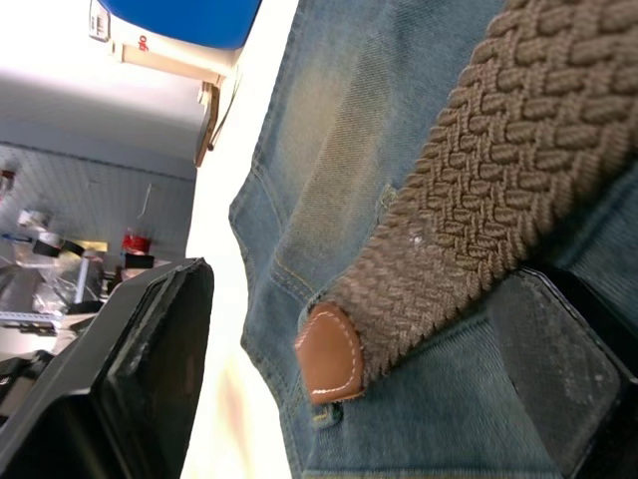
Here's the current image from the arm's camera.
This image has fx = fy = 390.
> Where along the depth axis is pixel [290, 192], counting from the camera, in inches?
~11 inches
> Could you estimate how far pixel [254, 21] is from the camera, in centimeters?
~54 centimeters
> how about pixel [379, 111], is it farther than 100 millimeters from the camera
Yes
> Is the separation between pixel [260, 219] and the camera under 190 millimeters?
No
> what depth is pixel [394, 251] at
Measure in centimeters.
~12 centimeters
